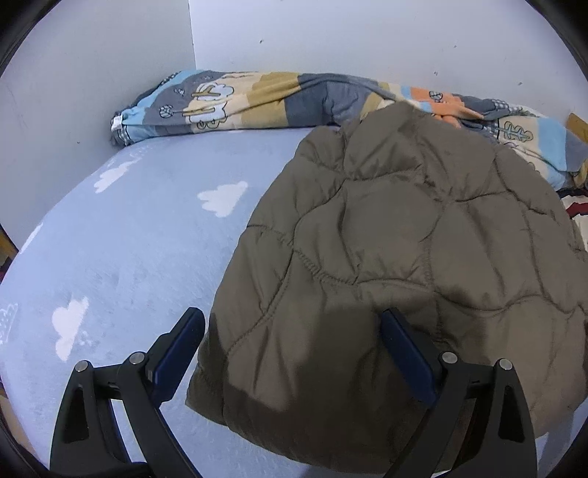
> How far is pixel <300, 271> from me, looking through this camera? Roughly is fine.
5 inches
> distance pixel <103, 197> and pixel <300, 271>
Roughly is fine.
19 inches
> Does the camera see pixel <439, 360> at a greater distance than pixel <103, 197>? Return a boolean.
false
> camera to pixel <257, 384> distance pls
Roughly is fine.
4 inches
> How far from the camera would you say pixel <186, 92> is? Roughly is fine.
20 inches
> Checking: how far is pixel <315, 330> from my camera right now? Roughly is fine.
4 inches
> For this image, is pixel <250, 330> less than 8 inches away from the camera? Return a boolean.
true
